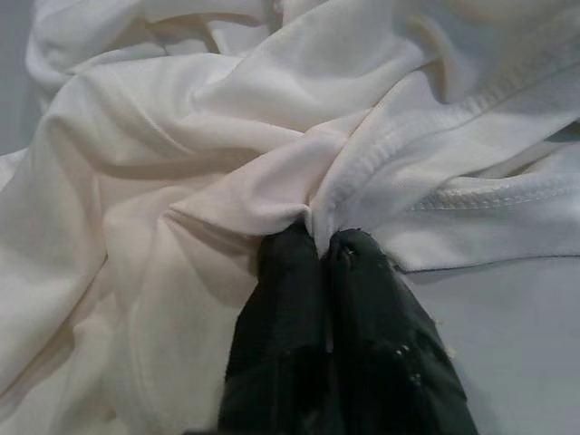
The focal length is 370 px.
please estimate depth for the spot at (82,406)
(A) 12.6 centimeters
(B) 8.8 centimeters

B

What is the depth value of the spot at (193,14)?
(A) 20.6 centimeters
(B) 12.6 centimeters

B

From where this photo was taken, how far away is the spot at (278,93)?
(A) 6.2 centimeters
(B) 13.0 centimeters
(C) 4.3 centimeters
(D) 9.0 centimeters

D

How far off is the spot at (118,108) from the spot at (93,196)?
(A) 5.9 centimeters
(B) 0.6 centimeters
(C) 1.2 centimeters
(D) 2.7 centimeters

D

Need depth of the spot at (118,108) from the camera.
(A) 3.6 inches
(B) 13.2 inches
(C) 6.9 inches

A

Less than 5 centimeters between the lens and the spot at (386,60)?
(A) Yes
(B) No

B

